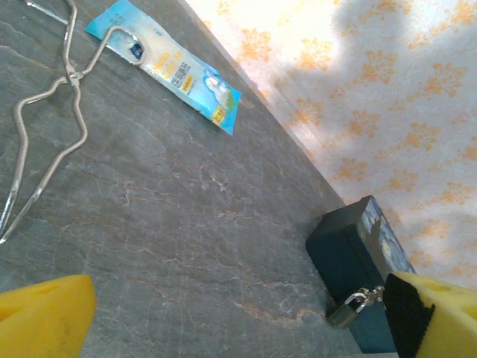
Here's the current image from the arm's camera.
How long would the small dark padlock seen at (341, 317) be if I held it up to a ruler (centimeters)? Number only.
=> 5
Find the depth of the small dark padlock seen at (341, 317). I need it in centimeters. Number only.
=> 35
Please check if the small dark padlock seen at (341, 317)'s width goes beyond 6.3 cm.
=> no
